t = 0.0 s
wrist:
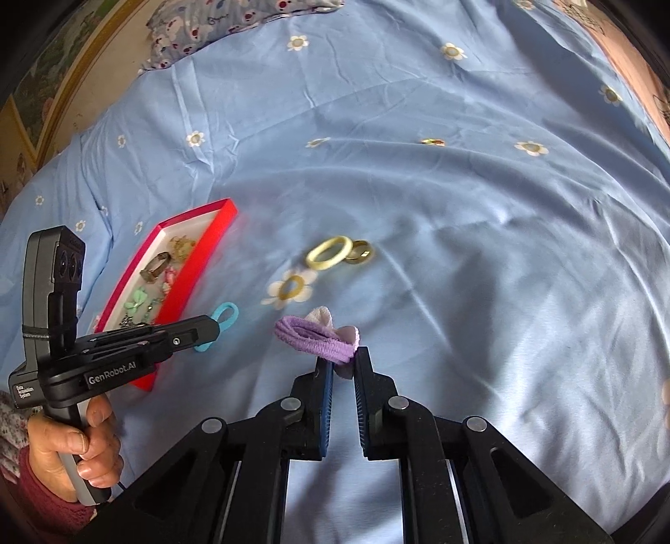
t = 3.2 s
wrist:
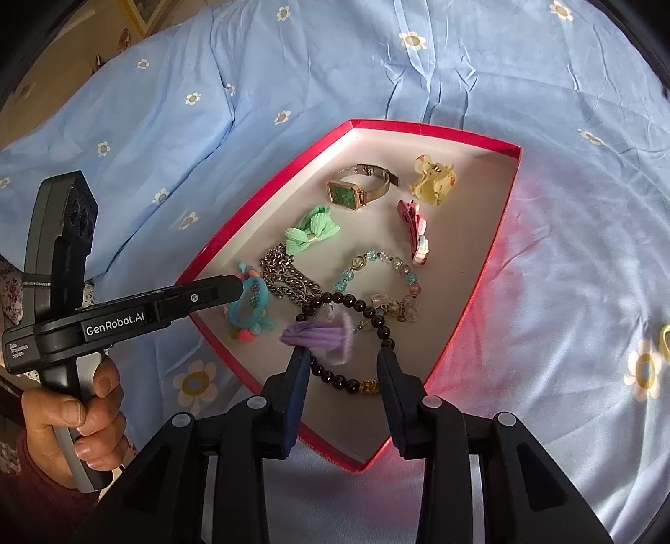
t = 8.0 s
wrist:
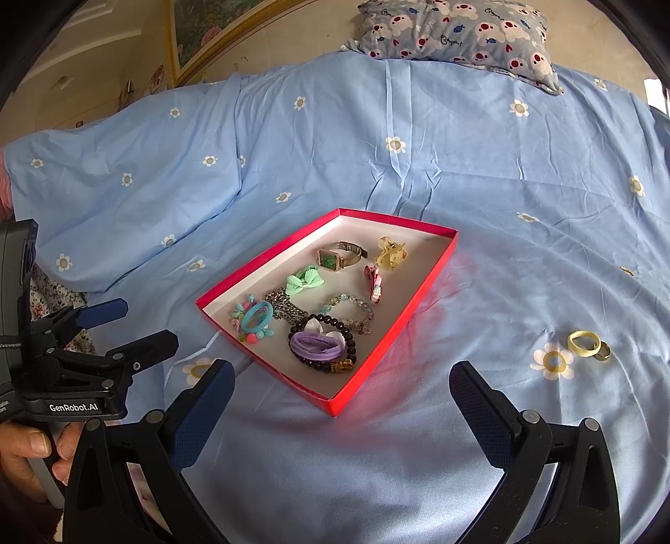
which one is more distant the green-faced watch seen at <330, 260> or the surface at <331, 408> The green-faced watch seen at <330, 260> is further.
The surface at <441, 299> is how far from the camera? Approximately 0.254 metres.
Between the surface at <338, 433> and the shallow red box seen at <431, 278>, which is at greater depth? Probably the shallow red box seen at <431, 278>.
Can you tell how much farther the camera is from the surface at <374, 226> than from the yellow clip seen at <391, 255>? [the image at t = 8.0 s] The gap is 0.095 metres.
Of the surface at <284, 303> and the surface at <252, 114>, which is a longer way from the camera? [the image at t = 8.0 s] I think the surface at <252, 114>.
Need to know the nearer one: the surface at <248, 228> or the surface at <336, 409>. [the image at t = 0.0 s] Looks like the surface at <336, 409>.
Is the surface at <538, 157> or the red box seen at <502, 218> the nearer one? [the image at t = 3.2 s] The red box seen at <502, 218>, I think.
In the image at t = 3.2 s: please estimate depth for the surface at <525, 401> Depth: 0.096 metres.
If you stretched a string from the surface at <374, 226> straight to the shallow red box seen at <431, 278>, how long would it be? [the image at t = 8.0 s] Estimated: 0.170 metres.
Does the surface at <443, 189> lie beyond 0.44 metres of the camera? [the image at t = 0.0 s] Nope
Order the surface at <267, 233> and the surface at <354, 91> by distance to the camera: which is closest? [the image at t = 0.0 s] The surface at <267, 233>, it seems.
